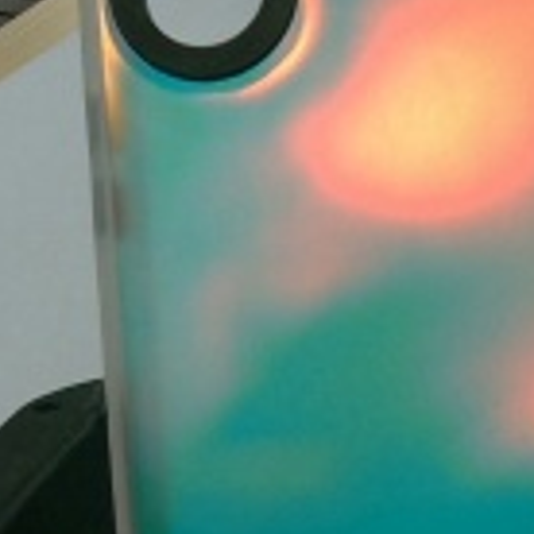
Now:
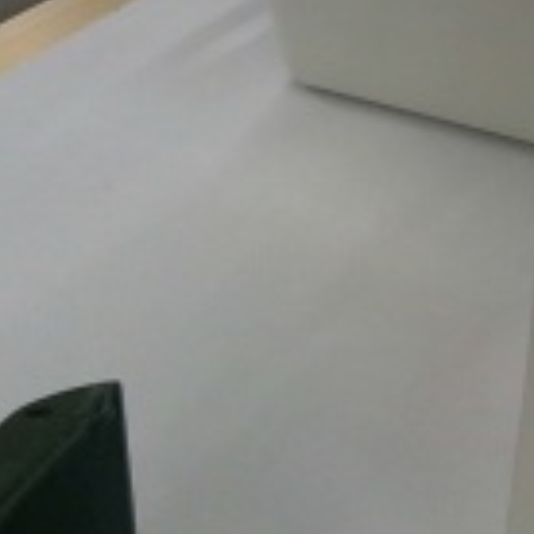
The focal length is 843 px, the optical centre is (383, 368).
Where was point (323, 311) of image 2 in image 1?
hidden
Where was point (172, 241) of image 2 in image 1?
hidden
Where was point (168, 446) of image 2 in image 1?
hidden
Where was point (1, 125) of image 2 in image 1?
hidden
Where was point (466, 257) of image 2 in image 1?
out of view
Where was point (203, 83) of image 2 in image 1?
hidden
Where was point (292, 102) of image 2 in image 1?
hidden
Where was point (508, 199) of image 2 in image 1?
out of view
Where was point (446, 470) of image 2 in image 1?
out of view
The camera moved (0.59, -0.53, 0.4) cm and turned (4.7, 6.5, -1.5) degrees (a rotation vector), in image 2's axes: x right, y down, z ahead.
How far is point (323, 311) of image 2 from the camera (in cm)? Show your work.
Same point in image 1: hidden, so can't triangulate
Depth ~ 27.3 cm
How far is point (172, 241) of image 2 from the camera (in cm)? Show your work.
Same point in image 1: hidden, so can't triangulate
Depth ~ 30.3 cm
